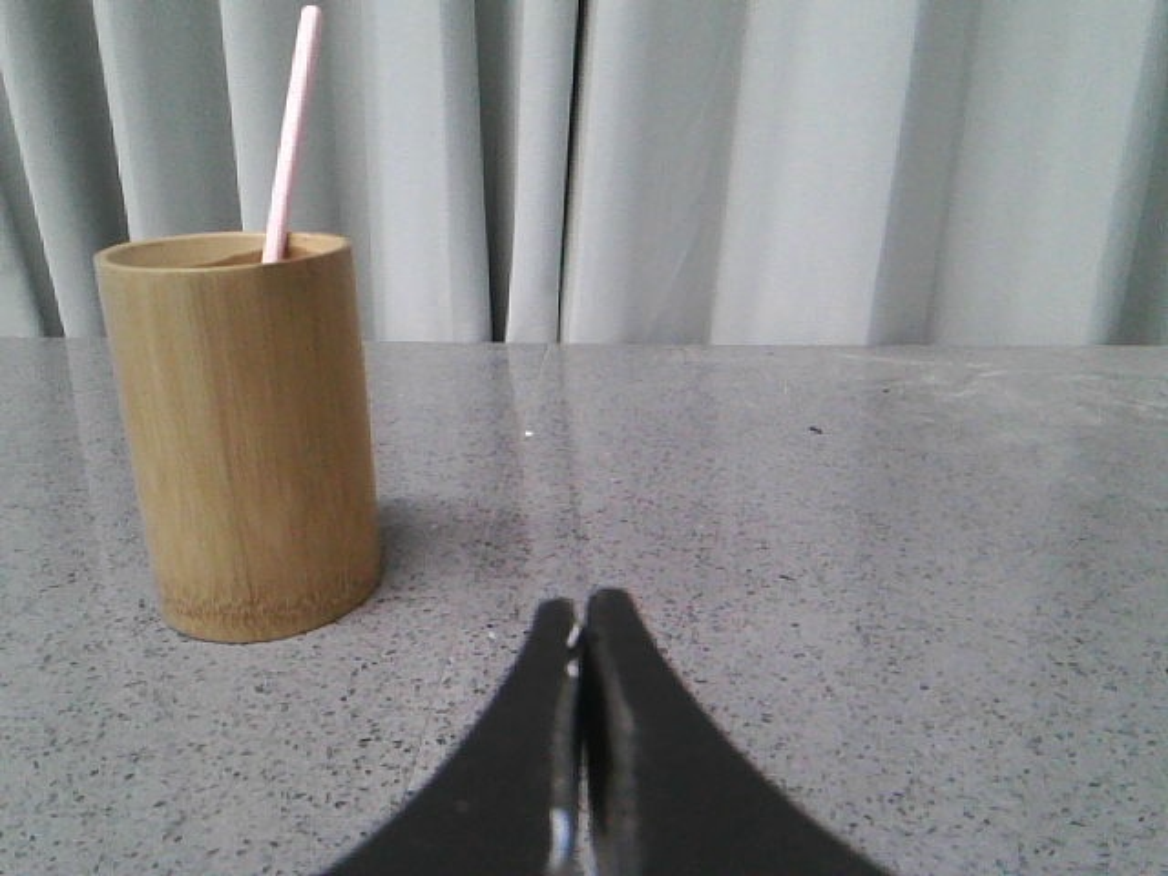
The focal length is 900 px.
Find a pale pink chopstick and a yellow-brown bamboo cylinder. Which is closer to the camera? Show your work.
Pale pink chopstick: at (305, 53), depth ~ 30.4 cm
Yellow-brown bamboo cylinder: at (238, 351), depth ~ 27.5 cm
Comparison: 27.5 < 30.4
Closer: yellow-brown bamboo cylinder
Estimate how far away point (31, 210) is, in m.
0.699
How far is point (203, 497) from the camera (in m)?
0.288
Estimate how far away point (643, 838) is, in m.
0.064
